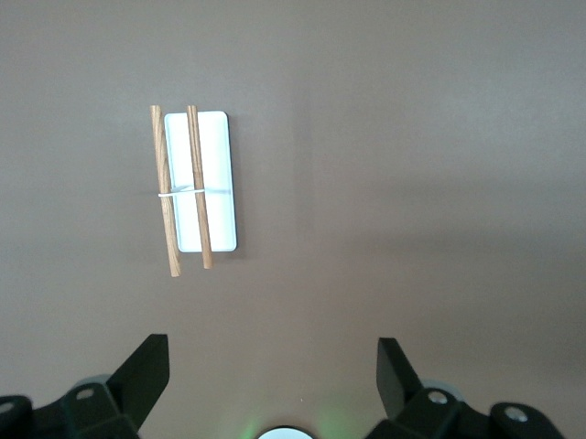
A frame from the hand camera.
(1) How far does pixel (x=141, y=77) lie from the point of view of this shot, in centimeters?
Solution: 59 centimetres.
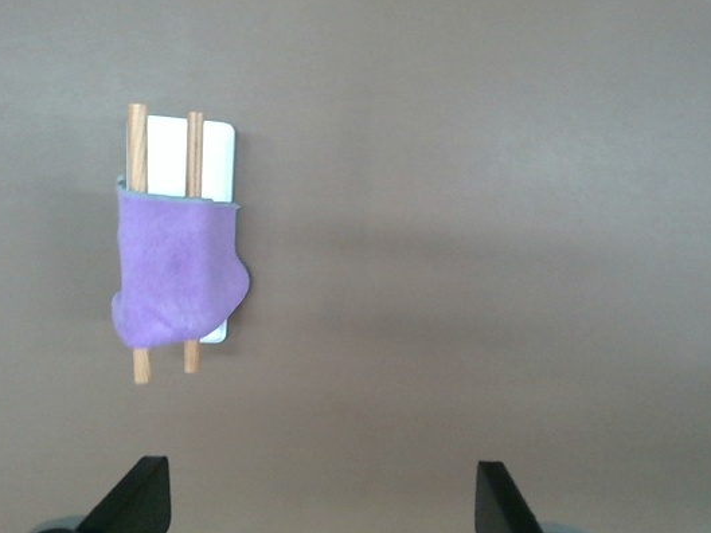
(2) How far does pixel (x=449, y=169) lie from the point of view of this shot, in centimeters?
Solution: 60 centimetres.
